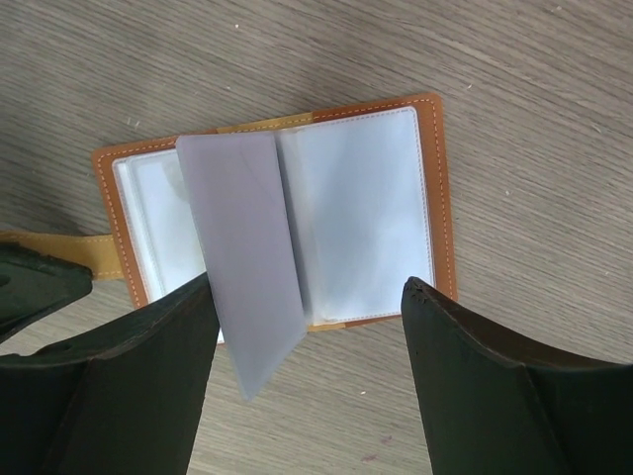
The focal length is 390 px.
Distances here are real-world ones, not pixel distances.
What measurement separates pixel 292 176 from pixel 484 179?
0.091 m

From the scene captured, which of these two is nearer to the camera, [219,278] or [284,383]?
[219,278]

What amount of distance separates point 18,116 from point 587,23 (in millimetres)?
256

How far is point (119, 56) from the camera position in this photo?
0.549ft

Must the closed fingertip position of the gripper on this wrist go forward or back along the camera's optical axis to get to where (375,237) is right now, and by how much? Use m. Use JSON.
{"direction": "forward", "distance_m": 0.032}

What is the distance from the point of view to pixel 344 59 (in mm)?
170

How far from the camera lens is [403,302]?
147mm

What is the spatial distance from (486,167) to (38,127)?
207 mm

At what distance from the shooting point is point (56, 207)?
7.15 inches

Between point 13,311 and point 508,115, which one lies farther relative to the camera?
point 508,115

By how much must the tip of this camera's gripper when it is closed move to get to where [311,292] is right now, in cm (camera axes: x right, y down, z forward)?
(-0.1, 0.8, 3.6)

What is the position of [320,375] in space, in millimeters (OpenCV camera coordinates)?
(2, 73, 205)

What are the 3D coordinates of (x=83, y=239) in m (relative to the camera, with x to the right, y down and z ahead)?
(-0.110, 0.001, 0.180)

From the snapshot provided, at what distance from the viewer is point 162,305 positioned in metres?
0.108

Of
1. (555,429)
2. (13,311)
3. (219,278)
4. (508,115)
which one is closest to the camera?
(555,429)

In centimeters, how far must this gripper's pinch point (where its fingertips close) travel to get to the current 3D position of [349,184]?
5.2

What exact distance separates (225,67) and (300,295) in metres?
0.108

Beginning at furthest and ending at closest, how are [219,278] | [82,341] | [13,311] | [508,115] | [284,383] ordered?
[284,383]
[508,115]
[13,311]
[219,278]
[82,341]

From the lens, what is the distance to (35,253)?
159 mm

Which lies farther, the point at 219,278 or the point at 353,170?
the point at 353,170

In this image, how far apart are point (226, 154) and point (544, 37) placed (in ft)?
0.490

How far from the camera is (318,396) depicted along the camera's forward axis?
20.8 cm

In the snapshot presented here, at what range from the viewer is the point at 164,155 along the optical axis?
16.9cm

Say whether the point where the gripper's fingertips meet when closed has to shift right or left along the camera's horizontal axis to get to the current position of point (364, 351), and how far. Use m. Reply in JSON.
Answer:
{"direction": "right", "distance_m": 0.027}

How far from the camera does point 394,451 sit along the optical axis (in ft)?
0.712

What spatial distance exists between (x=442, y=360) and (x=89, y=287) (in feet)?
0.522

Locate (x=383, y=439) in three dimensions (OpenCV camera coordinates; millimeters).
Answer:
(37, 113, 215)
